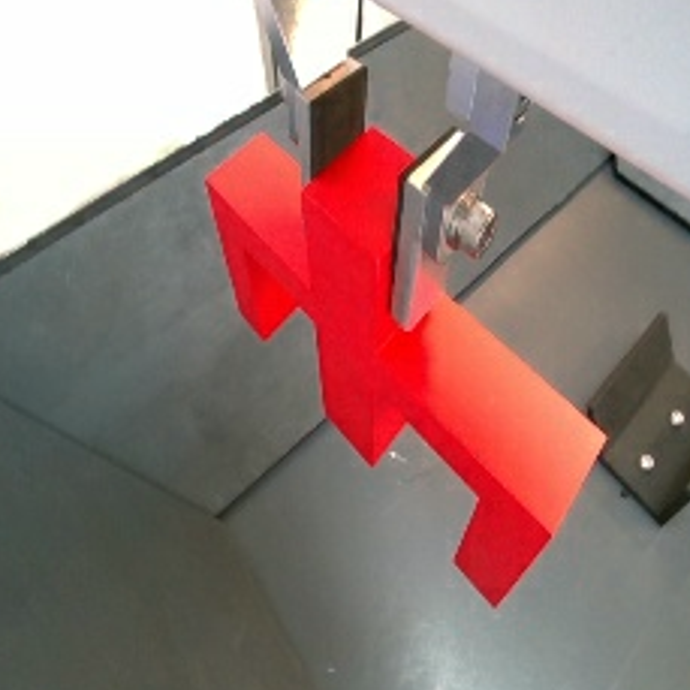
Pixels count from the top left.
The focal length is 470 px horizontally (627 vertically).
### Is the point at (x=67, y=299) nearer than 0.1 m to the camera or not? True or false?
false

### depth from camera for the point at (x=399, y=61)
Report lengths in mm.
494 mm

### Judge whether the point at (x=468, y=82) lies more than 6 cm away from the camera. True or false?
true

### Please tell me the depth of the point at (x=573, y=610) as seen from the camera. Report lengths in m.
0.35 m

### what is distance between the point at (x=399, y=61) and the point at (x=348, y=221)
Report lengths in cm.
41 cm

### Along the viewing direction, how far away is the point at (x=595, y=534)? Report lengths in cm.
38 cm

